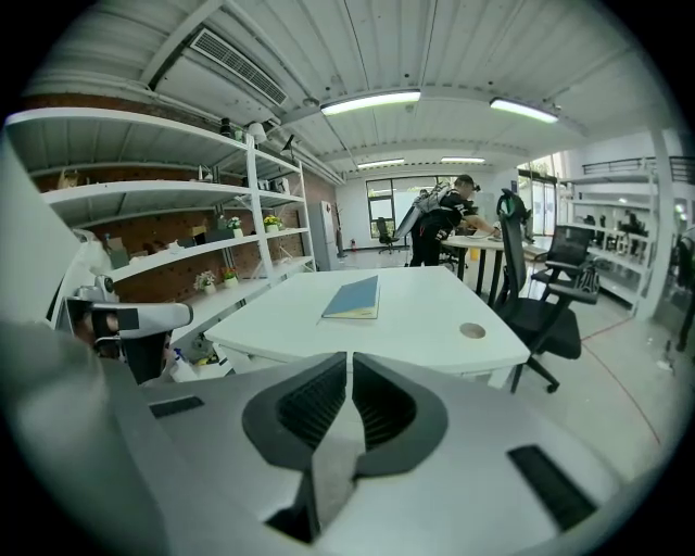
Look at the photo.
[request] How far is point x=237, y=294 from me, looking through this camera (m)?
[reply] 1.141
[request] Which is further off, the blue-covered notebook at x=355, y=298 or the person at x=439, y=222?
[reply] person
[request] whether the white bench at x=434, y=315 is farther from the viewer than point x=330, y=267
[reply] No.
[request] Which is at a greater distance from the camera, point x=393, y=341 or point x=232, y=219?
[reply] point x=232, y=219
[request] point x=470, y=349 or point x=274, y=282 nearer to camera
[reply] point x=470, y=349
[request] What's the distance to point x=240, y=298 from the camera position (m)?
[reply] 1.148
